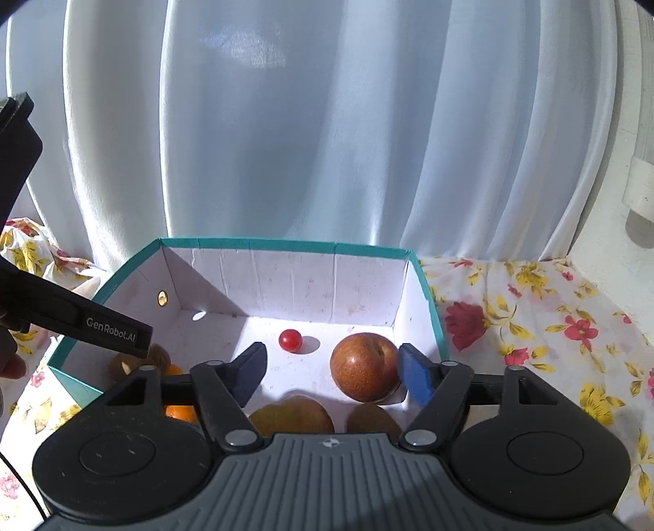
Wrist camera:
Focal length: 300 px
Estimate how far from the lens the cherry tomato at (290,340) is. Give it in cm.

31.5cm

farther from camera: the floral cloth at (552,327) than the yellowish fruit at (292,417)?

yes

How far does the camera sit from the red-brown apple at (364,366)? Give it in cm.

25.2cm

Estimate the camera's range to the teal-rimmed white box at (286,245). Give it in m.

0.310m

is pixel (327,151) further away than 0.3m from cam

yes

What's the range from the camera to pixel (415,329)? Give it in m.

0.271m

